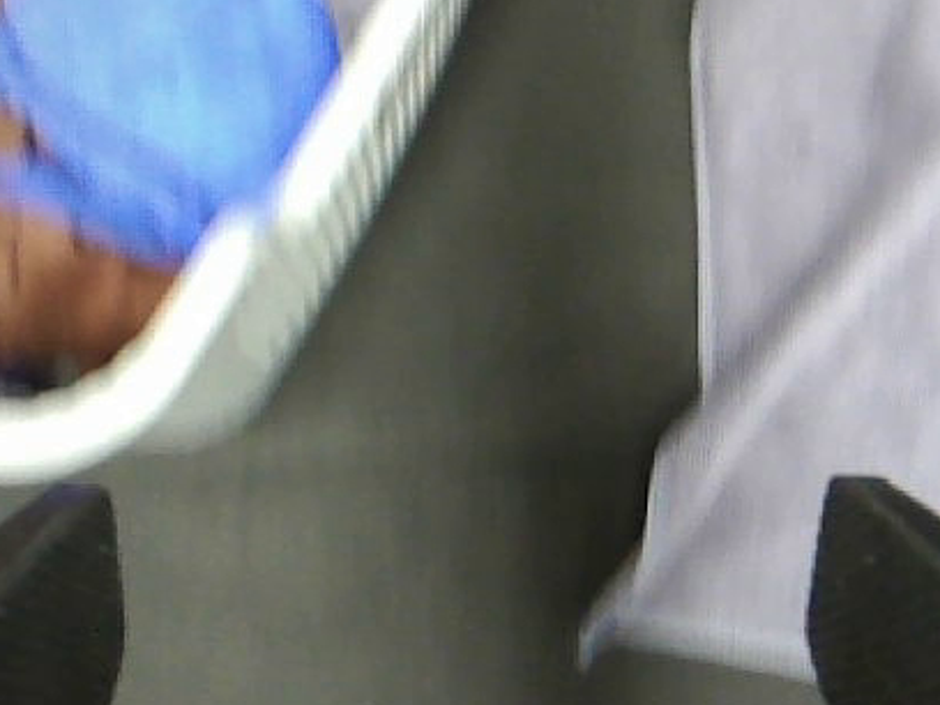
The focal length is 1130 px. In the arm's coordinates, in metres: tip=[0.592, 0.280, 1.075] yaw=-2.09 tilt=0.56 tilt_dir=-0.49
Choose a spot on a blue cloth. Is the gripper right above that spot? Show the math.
Blue cloth: pixel (169, 72)
Going straight down, the gripper lands at: (455, 506)
Gap right in the image ≈ -0.108 m
Gap up in the image ≈ 0.157 m
Image right, in the arm's axes = (cos(yaw), sin(yaw)) = (cos(-2.09), sin(-2.09)) = (-0.496, -0.868)
Image up, in the arm's axes = (-sin(yaw), cos(yaw)) = (0.868, -0.496)
Move = gap right × image right + gap up × image up = -0.108 × (-0.496, -0.868) + 0.157 × (0.868, -0.496) = (0.190, 0.016) m
Goal = tip + move = (0.592, 0.280) + (0.190, 0.016) = (0.782, 0.296) m
Distance to move = √(0.190² + 0.016²) = 0.191 m
Lined up (within 0.02 m)? 0.191 ≥ 0.02, so no
